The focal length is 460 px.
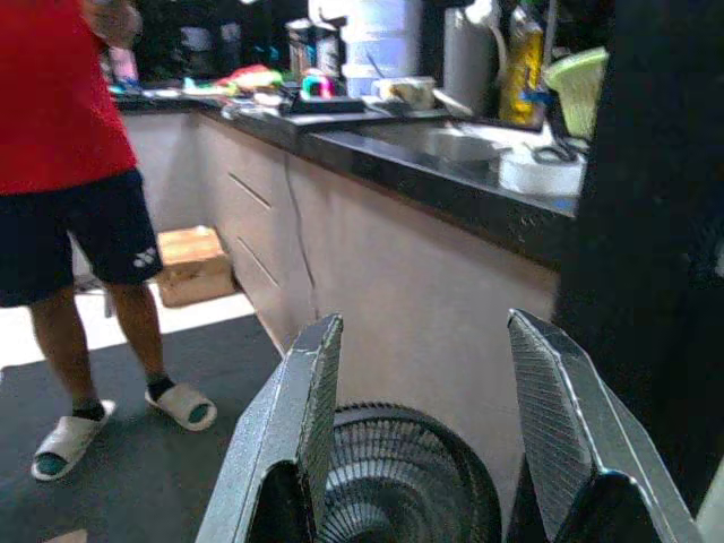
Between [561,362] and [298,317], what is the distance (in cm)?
109.4

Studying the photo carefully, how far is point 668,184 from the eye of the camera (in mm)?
270

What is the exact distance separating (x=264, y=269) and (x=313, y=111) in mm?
545

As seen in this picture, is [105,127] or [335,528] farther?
[105,127]

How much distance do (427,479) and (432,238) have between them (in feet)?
0.916

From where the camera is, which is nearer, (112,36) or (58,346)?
(112,36)

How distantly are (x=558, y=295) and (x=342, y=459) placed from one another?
11.09 inches

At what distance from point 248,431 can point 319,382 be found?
1.4 centimetres

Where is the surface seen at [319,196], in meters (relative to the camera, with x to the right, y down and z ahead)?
(-0.091, -0.144, 0.883)

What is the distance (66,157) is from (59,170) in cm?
2.8

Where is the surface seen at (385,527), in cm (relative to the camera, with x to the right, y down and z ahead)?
(2.0, 28.2, 50.1)

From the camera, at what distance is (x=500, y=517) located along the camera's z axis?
52.8 cm

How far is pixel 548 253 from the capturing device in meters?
0.402

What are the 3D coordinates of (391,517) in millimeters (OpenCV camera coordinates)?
(28, 273, 504)

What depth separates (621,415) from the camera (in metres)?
0.072

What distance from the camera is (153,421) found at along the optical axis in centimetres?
115.6

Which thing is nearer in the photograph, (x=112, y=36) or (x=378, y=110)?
(x=112, y=36)

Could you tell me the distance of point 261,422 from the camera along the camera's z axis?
74mm

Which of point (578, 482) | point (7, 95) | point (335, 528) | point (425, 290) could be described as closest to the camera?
point (578, 482)

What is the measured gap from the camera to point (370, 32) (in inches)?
50.95

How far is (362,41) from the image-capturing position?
51.51 inches

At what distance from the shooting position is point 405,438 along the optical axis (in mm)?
503

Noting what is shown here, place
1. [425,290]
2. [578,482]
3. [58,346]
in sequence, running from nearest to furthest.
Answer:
1. [578,482]
2. [425,290]
3. [58,346]
